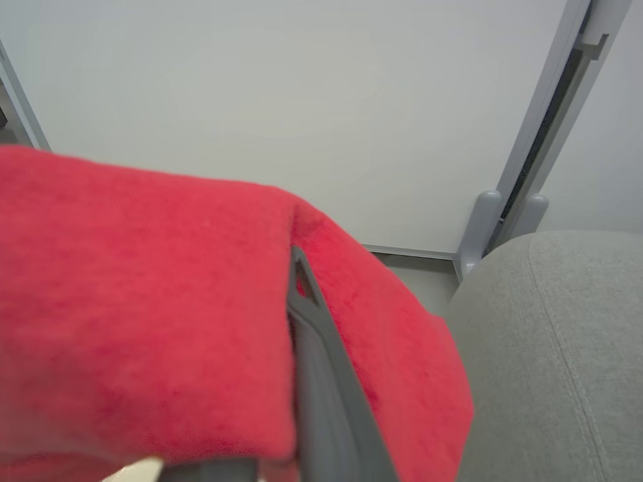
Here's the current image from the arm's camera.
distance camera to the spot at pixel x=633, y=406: 23 cm.
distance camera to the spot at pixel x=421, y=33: 48 cm.
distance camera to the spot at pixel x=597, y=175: 59 cm.
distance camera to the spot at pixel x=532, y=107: 53 cm.
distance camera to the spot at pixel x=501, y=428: 28 cm.
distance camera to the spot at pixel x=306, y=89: 55 cm.
